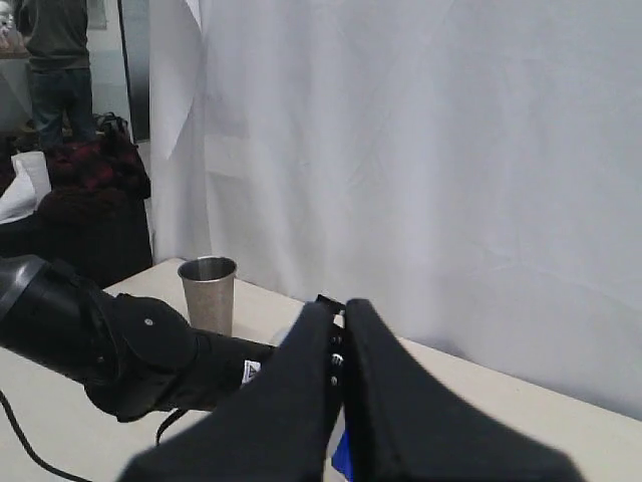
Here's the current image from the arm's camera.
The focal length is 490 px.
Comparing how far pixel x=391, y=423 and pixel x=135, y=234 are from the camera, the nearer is pixel x=391, y=423.
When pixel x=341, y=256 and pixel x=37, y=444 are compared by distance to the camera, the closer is pixel x=37, y=444.
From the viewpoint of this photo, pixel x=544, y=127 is 61.7 cm away.
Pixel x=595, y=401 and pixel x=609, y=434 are 6.1 cm apart.
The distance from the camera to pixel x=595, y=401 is 67.9 cm.
